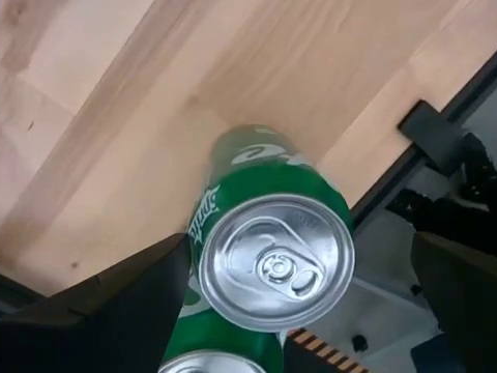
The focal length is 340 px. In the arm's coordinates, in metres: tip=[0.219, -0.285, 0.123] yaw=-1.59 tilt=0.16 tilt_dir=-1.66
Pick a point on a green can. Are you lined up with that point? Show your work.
Green can: at (278, 258)
Where the gripper would land: (298, 242)
Error right in the picture ≈ -0.007 m
Error up in the picture ≈ -0.005 m
Picture right, in the arm's axes = (cos(yaw), sin(yaw)) = (cos(-1.59), sin(-1.59)) = (-0.019, -1.000)
Picture up, in the arm's axes = (-sin(yaw), cos(yaw)) = (1.000, -0.019)
Move = error right × picture right + error up × picture up = -0.007 × (-0.019, -1.000) + (-0.005) × (1.000, -0.019) = (-0.005, 0.007) m
Target = tip + move = (0.219, -0.285) + (-0.005, 0.007) = (0.214, -0.278) m
Length of the move = √((-0.005)² + 0.007²) = 0.009 m
Lined up (within 0.02 m)? 0.009 < 0.02, so yes
